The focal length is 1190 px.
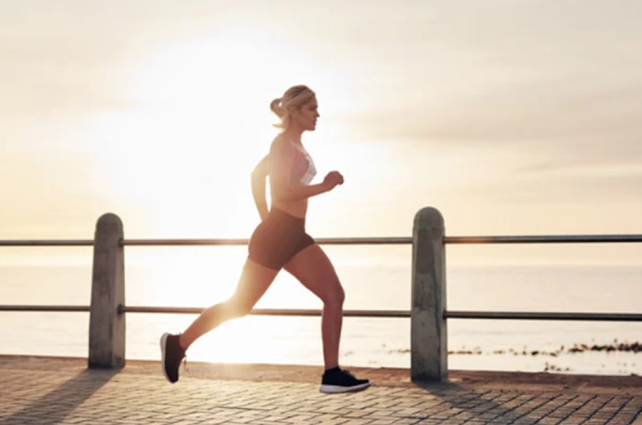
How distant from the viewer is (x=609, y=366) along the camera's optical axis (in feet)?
255

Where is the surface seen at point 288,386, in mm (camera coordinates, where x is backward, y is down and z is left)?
(-10034, 1459, 275)

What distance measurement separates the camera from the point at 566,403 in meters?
8.95

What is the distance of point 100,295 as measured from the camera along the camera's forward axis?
11.5m

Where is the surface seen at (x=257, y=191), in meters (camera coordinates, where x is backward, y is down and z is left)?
(-8.93, -0.16, 0.47)

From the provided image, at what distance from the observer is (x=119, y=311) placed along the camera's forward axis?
38.0 ft

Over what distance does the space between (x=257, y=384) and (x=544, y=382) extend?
246 cm

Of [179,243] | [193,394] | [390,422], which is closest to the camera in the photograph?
[390,422]

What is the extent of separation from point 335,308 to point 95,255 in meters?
3.65

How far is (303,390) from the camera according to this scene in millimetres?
9766

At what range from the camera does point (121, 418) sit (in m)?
8.41

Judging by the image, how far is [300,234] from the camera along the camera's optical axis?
8748 mm

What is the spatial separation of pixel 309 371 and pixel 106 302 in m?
2.10

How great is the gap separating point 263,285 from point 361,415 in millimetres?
1209

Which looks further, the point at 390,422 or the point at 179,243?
the point at 179,243

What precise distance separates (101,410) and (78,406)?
295 mm

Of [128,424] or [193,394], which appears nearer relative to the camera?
[128,424]

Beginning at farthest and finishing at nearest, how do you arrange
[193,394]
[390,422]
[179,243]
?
[179,243], [193,394], [390,422]

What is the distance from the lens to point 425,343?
1038 centimetres

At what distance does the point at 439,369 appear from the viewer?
407 inches

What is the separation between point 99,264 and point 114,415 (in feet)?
10.5

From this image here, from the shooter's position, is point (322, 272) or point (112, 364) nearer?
point (322, 272)

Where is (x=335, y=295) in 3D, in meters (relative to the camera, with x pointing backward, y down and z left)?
(-8.70, 0.61, -0.10)
